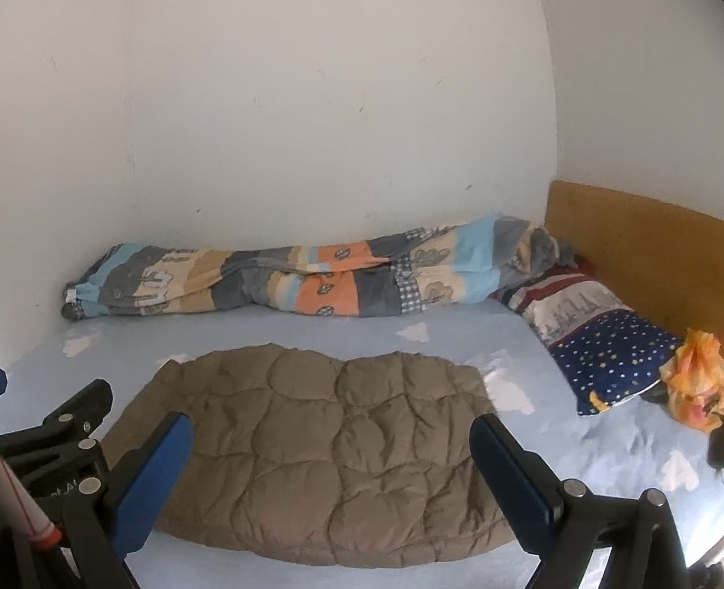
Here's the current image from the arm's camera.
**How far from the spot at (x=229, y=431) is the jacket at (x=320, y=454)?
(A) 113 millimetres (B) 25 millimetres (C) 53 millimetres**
(A) 113 millimetres

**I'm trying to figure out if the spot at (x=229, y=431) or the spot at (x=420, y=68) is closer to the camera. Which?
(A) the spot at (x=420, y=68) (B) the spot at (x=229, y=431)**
(B) the spot at (x=229, y=431)

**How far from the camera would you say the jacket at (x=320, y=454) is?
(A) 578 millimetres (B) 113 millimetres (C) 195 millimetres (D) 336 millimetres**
(D) 336 millimetres

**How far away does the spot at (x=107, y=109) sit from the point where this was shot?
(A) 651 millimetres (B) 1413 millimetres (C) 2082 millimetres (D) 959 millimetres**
(D) 959 millimetres

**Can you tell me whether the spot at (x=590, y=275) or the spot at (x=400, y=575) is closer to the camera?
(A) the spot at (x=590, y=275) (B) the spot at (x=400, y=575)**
(B) the spot at (x=400, y=575)

